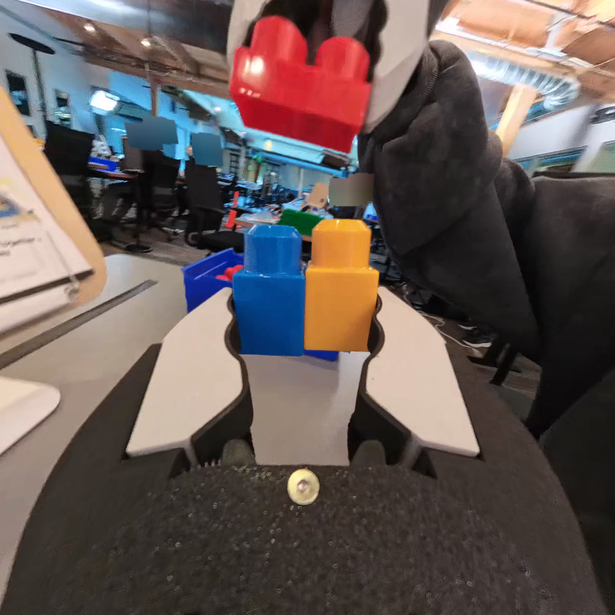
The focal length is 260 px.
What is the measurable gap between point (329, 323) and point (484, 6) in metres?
4.53

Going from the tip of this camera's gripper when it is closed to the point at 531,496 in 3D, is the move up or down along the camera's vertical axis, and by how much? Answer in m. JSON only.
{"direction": "down", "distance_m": 0.047}

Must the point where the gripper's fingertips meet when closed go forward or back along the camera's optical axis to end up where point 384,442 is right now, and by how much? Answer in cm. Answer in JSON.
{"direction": "back", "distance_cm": 7.4}

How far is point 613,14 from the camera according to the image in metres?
2.29

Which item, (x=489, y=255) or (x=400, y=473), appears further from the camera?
(x=489, y=255)

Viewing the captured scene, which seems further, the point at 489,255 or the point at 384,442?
the point at 489,255

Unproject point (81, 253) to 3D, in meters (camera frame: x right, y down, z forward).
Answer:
(-0.225, -0.053, 0.257)

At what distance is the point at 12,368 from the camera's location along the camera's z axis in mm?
295

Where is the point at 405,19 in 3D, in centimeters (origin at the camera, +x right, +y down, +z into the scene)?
(5.0, -14.6, 13.1)

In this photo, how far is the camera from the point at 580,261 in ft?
1.01

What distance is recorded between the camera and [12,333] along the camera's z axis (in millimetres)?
189

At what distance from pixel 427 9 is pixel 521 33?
467.5 centimetres

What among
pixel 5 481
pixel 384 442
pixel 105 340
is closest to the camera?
pixel 384 442

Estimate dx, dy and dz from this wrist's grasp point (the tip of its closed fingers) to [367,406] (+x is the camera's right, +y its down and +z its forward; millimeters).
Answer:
(17, 36, -73)

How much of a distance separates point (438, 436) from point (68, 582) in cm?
7.1

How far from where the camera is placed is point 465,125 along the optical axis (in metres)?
0.25

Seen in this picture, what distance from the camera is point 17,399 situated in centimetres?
25.9

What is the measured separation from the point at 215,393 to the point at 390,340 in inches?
2.32

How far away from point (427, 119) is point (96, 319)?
522 mm

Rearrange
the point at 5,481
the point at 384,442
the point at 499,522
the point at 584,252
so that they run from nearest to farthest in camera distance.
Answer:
the point at 499,522 → the point at 384,442 → the point at 5,481 → the point at 584,252

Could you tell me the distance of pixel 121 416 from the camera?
6.5cm

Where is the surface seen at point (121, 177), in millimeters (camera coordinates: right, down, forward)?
(-1986, -1393, 2760)

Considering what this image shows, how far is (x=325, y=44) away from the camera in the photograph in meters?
0.12

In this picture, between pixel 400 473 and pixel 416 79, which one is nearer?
pixel 400 473

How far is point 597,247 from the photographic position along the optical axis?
29.9 centimetres

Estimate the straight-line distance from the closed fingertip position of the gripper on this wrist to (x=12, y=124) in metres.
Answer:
0.32

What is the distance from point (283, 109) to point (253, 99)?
0.01m
